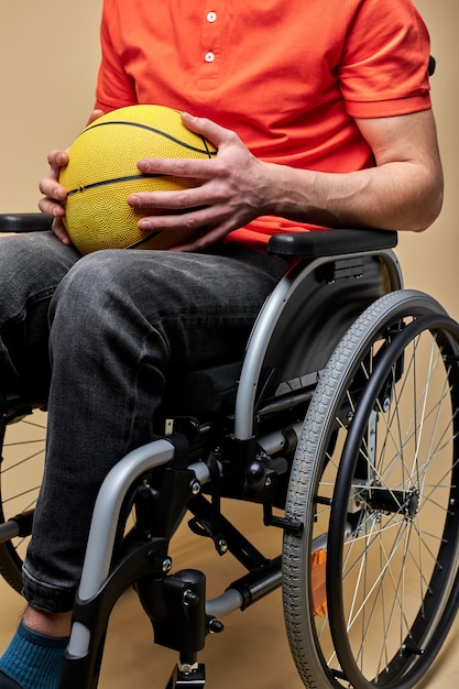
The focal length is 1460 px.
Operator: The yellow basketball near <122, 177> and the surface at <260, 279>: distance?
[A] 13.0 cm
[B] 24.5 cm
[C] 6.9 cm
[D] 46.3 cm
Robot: B
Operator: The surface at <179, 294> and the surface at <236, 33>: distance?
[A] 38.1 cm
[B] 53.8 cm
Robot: B
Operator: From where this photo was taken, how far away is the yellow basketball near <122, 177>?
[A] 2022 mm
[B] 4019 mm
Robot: A
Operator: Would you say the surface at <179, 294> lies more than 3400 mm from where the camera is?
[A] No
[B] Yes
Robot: A
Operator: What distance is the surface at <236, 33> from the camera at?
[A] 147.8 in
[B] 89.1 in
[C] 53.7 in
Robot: B
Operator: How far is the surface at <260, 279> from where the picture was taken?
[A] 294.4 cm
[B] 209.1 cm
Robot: B
